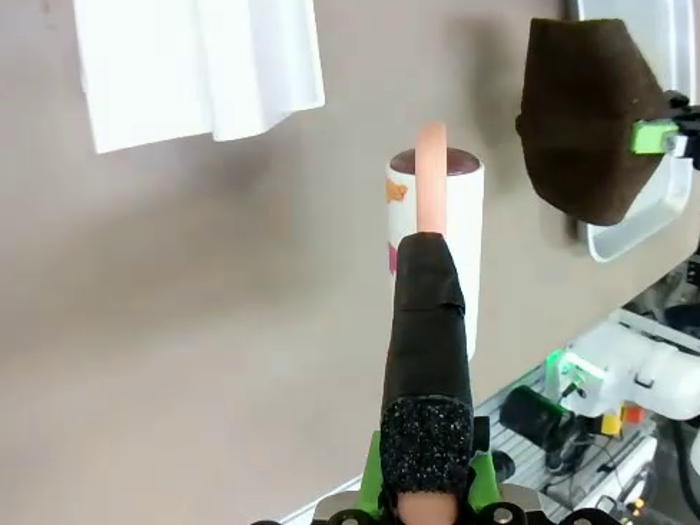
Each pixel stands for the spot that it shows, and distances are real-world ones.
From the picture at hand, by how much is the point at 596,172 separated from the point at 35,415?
0.421 m

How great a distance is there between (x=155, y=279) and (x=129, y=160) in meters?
0.076

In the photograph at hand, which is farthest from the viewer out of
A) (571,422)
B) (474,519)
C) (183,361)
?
(571,422)

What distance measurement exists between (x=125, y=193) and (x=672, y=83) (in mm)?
689

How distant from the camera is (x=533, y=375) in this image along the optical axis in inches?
32.81

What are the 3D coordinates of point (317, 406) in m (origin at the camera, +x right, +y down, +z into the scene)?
(-0.028, 0.117, 0.412)

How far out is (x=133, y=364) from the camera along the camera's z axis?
319 mm

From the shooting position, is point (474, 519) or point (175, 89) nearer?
point (474, 519)

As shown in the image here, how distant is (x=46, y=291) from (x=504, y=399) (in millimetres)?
729

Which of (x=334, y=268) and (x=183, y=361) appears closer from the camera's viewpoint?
(x=183, y=361)

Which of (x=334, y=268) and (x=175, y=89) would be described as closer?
(x=175, y=89)

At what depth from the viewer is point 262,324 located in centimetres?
36.5

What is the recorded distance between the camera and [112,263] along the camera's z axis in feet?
0.972

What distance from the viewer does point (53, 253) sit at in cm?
27.4

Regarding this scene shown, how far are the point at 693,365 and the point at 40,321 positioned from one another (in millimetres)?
860

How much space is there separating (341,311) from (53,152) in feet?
0.777

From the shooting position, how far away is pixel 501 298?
0.504m

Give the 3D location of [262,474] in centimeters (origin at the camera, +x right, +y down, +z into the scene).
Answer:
(-7.4, 17.3, 40.0)

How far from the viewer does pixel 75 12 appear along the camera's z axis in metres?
0.243

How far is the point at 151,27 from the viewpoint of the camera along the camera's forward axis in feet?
0.772

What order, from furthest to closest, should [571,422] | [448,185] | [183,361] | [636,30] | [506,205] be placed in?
1. [571,422]
2. [636,30]
3. [506,205]
4. [183,361]
5. [448,185]

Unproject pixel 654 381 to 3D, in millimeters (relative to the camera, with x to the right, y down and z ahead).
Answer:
(482, 184, 712)

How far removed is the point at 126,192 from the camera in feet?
0.952
